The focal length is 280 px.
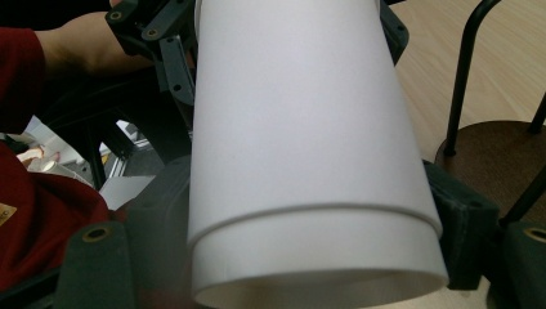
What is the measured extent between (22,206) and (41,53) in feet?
0.629

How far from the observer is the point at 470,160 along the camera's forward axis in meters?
0.211

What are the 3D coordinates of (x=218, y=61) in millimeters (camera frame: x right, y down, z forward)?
(-14, -24, 71)

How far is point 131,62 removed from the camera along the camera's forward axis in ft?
1.156

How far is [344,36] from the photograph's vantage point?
0.227 feet

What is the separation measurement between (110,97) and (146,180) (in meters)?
0.802

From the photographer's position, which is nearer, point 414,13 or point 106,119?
point 414,13

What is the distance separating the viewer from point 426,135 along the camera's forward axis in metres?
0.252

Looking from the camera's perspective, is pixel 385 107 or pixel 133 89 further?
pixel 133 89

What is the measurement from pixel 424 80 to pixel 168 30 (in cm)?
27.8

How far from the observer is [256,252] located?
0.159 feet

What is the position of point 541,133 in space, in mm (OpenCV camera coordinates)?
(205, -17, 210)

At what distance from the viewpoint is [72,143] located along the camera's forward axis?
1.278 metres

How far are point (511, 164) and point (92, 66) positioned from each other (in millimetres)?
453

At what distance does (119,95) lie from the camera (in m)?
0.381

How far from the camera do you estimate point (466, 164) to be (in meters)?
0.210

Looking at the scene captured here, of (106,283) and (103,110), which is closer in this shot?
(106,283)

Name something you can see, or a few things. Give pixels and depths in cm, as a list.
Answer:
- cup [303,129]: 5.7 cm
